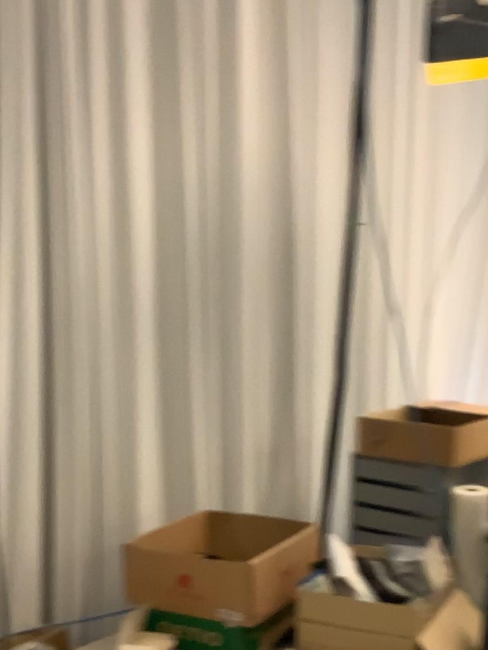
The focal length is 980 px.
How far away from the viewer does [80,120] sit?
2.05m

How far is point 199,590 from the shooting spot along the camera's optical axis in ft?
5.82

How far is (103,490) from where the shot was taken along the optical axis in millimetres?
2141

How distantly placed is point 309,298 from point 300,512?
60 centimetres

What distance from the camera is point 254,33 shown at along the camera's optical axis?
2.48m

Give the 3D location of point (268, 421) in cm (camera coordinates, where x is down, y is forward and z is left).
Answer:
(25, 255, -6)

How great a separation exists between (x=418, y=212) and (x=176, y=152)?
1264 mm

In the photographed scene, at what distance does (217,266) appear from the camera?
2.42 meters

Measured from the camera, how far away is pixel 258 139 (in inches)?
98.5

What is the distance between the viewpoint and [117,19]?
6.95 feet

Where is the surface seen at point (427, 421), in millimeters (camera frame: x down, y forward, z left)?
(233, 2354, -442)

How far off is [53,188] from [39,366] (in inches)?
14.1

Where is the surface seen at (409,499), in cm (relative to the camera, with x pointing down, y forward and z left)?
(42, 233, -40)

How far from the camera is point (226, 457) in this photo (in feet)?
8.10

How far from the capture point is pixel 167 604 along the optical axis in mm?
1802
